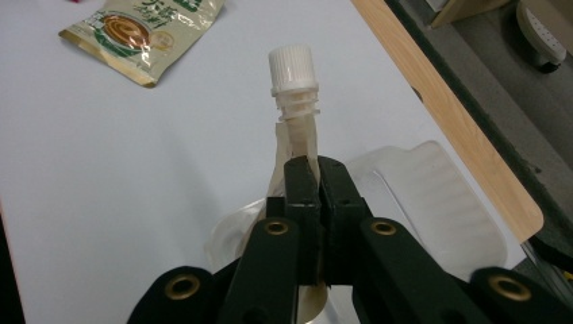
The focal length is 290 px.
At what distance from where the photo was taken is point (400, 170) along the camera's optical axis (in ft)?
1.081

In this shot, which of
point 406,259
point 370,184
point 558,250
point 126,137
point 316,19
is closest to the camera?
point 406,259

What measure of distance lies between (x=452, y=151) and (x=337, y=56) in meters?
0.207

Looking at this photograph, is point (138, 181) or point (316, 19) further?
point (316, 19)

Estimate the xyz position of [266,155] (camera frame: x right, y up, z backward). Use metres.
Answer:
(-0.021, 0.008, -0.339)

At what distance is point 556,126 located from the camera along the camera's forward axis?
1.341 meters

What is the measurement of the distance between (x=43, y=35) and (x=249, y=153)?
27.8 centimetres

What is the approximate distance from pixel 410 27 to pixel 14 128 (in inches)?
60.58

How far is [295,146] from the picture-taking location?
11.5 centimetres

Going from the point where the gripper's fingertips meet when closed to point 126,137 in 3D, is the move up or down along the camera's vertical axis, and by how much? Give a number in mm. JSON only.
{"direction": "up", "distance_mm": 36}

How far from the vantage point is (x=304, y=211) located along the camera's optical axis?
0.080m

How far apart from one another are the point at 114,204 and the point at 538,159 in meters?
1.579

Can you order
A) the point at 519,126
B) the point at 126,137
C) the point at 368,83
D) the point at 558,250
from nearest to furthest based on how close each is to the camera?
the point at 126,137 → the point at 368,83 → the point at 558,250 → the point at 519,126

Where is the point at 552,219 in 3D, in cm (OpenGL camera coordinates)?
(105.0, -22.4, -114.5)

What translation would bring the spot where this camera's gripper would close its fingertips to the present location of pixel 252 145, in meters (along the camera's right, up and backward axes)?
(-0.047, 0.028, -0.227)

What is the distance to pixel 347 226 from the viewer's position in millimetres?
79

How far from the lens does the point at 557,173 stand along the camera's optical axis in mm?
1238

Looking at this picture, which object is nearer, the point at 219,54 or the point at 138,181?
the point at 138,181

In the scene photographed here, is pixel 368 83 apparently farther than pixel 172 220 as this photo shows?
Yes

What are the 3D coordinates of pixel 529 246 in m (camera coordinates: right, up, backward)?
(0.904, -0.311, -1.077)

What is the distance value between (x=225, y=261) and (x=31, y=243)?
17.2 cm

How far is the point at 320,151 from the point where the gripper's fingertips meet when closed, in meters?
0.246

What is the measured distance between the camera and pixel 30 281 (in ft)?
0.821

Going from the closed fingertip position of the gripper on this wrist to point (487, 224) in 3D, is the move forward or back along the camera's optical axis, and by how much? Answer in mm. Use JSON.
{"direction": "forward", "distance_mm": 152}

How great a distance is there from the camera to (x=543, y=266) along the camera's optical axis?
3.468ft

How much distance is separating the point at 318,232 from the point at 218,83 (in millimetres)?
318

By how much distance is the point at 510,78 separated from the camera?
1.405 metres
